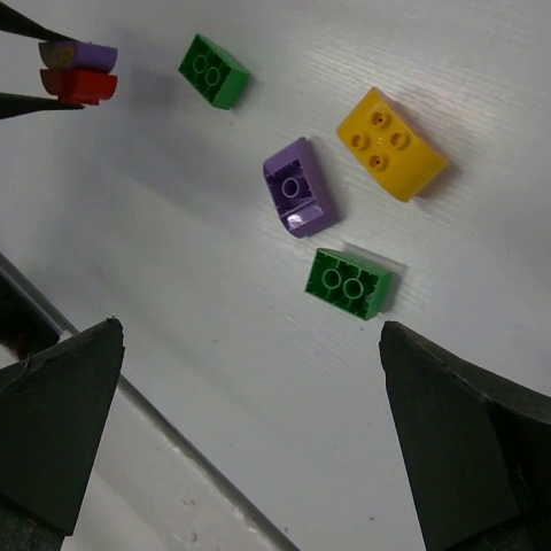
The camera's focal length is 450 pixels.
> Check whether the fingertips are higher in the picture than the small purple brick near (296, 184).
No.
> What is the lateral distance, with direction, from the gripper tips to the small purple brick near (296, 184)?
2.4 cm to the right.
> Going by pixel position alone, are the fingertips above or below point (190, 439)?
Above.
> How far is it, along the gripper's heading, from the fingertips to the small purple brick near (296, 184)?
15.6 cm.
